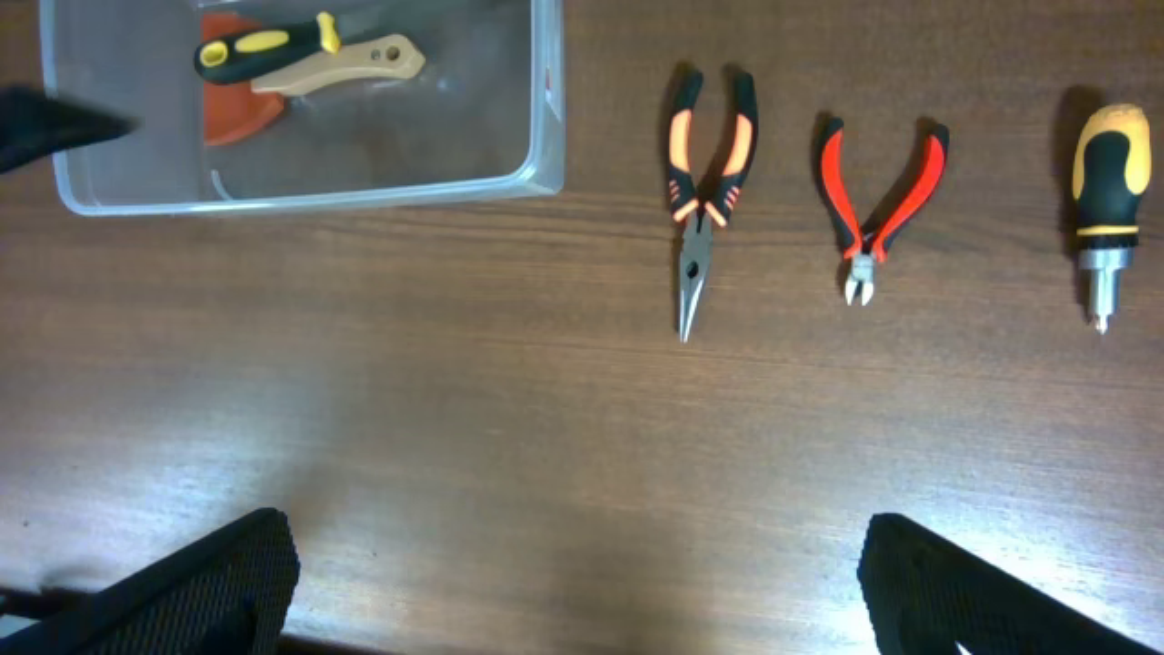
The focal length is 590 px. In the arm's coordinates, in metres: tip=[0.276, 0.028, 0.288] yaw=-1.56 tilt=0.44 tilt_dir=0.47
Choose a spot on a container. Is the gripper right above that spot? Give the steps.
Container: at (446, 137)
Going straight down, the gripper lands at: (672, 364)
Offset right in the picture ≈ -0.159 m
Offset up in the picture ≈ 0.157 m
Picture right, in the arm's axes = (cos(yaw), sin(yaw)) = (cos(-1.56), sin(-1.56)) = (0.011, -1.000)
Picture up, in the arm's axes = (-sin(yaw), cos(yaw)) = (1.000, 0.011)
Move = offset right · picture right + offset up · picture up = -0.159 · (0.011, -1.000) + 0.157 · (1.000, 0.011) = (0.155, 0.161) m
Target = tip + move = (0.276, 0.028) + (0.155, 0.161) = (0.431, 0.189) m
Distance to move = √(0.155² + 0.161²) = 0.223 m
Lined up (within 0.02 m)? 0.223 ≥ 0.02, so no
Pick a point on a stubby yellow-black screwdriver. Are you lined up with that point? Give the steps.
Stubby yellow-black screwdriver: at (1113, 155)
Going straight down, the gripper lands at: (672, 364)
Offset right in the picture ≈ 0.228 m
Offset up in the picture ≈ 0.120 m
Picture right, in the arm's axes = (cos(yaw), sin(yaw)) = (cos(-1.56), sin(-1.56)) = (0.011, -1.000)
Picture up, in the arm's axes = (-sin(yaw), cos(yaw)) = (1.000, 0.011)
Move = offset right · picture right + offset up · picture up = 0.228 · (0.011, -1.000) + 0.120 · (1.000, 0.011) = (0.123, -0.227) m
Target = tip + move = (0.276, 0.028) + (0.123, -0.227) = (0.399, -0.199) m
Distance to move = √(0.123² + (-0.227)²) = 0.258 m
Lined up (within 0.02 m)? 0.258 ≥ 0.02, so no
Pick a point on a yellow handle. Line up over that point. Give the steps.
Yellow handle: at (1121, 119)
Going straight down, the gripper lands at: (672, 364)
Offset right in the picture ≈ 0.230 m
Offset up in the picture ≈ 0.138 m
Picture right, in the arm's axes = (cos(yaw), sin(yaw)) = (cos(-1.56), sin(-1.56)) = (0.011, -1.000)
Picture up, in the arm's axes = (-sin(yaw), cos(yaw)) = (1.000, 0.011)
Move = offset right · picture right + offset up · picture up = 0.230 · (0.011, -1.000) + 0.138 · (1.000, 0.011) = (0.141, -0.228) m
Target = tip + move = (0.276, 0.028) + (0.141, -0.228) = (0.417, -0.200) m
Distance to move = √(0.141² + (-0.228)²) = 0.268 m
Lined up already (within 0.02 m)? 0.268 ≥ 0.02, so no
